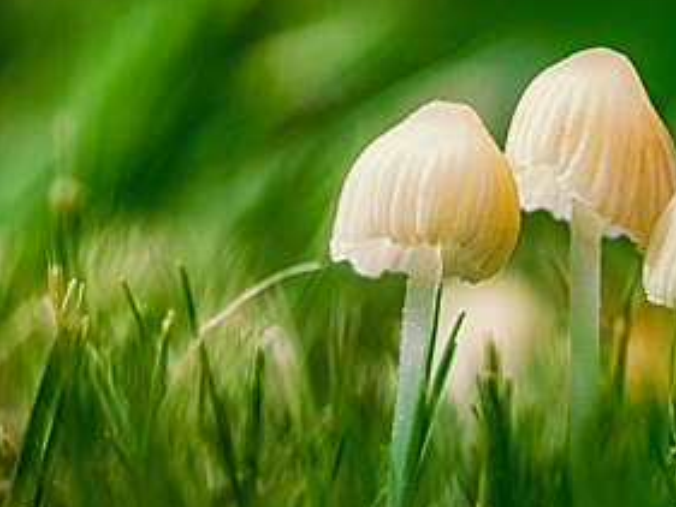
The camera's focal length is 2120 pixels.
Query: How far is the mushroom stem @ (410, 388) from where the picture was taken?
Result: about 207 millimeters
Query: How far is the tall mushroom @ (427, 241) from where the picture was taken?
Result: about 203 millimeters
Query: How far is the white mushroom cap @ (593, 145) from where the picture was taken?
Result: about 206 millimeters
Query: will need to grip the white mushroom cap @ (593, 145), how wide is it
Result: about 16 millimeters
